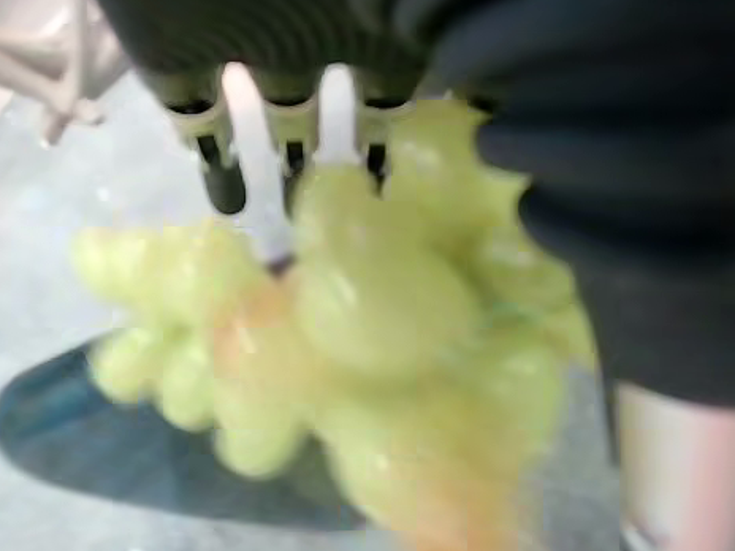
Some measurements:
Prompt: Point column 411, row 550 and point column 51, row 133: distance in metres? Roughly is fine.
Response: Approx. 0.35 meters

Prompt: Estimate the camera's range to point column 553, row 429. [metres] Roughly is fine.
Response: Approx. 0.12 meters

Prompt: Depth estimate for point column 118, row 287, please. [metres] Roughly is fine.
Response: Approx. 0.13 meters

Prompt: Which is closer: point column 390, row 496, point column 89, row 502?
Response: Point column 390, row 496

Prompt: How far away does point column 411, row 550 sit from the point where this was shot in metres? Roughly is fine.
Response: Approx. 0.10 meters

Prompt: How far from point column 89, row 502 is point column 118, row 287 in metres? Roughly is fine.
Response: Approx. 0.12 meters

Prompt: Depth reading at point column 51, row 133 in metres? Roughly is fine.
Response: Approx. 0.32 meters

